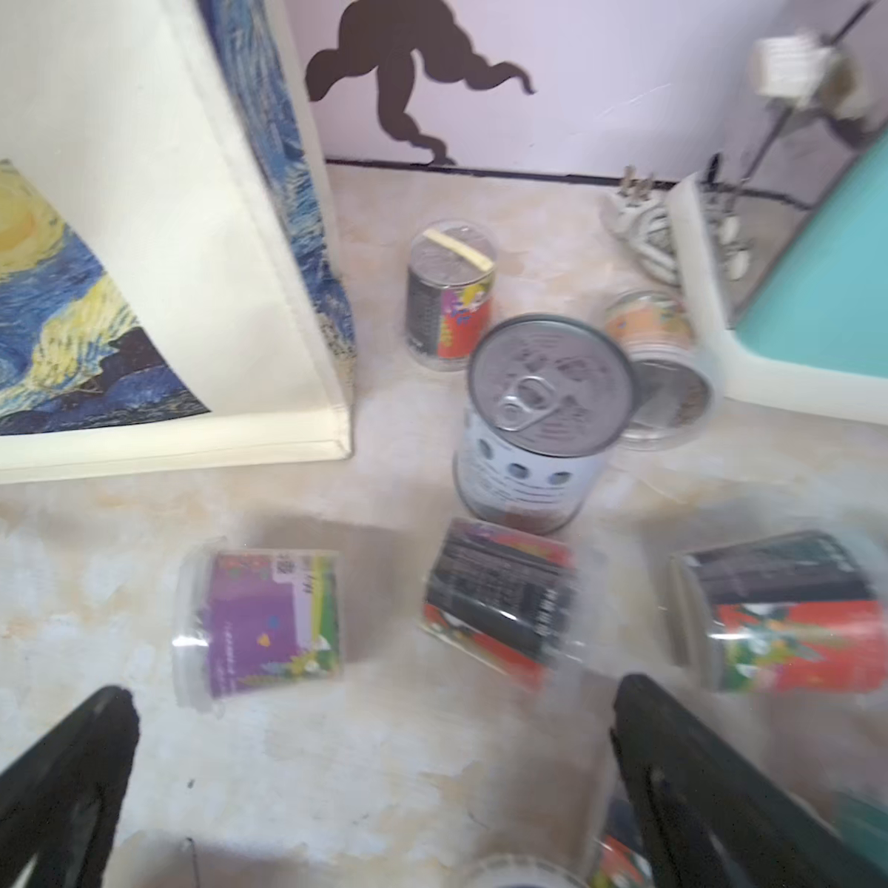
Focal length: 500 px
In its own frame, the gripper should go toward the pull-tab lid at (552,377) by 7.8 cm right and 0.7 cm up.
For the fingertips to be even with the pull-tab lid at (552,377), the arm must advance 15.3 cm.
